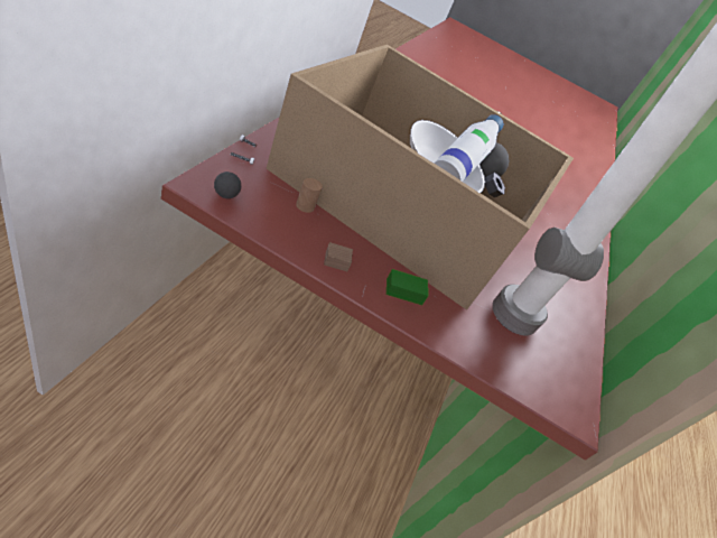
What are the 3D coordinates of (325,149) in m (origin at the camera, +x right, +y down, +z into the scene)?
(-0.050, -0.180, 0.748)

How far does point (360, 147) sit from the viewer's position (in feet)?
2.347

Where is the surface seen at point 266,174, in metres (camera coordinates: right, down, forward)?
(-0.152, -0.156, 0.818)

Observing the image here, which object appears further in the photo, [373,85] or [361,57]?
[373,85]

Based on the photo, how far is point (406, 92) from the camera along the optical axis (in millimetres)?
951

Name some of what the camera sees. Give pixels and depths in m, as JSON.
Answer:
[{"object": "bottle", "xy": [471, 148], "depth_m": 0.737}, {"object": "block", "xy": [338, 257], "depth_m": 0.710}, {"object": "cylinder", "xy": [308, 195], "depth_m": 0.763}, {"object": "ball", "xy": [227, 185], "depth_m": 0.716}]

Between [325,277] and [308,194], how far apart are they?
14.3cm

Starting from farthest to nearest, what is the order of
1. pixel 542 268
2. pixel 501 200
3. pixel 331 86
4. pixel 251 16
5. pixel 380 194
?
pixel 251 16, pixel 501 200, pixel 331 86, pixel 380 194, pixel 542 268

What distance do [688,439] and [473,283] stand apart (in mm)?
1962

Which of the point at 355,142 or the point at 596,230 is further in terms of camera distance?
the point at 355,142

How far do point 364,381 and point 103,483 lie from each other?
83.6 cm

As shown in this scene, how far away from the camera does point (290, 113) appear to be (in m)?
0.750

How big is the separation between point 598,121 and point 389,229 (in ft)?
3.927

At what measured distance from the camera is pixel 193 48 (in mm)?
1126

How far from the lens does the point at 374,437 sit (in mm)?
1602

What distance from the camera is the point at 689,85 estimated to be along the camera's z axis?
532mm

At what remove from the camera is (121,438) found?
1.342 metres

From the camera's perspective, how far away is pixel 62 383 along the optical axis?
1388 millimetres
